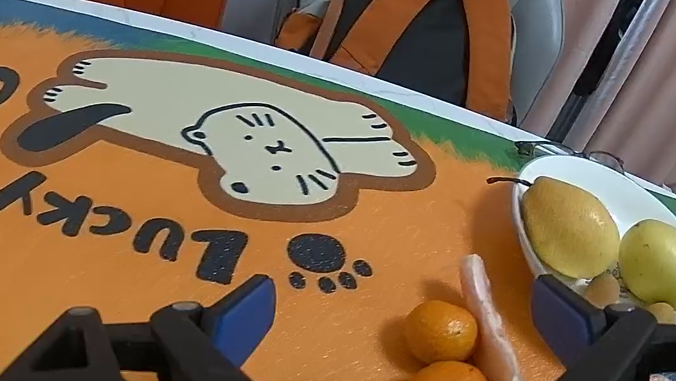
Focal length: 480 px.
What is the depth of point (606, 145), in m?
1.775
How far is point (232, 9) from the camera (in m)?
1.005
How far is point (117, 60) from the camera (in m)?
0.371
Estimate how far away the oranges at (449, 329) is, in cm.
26.2
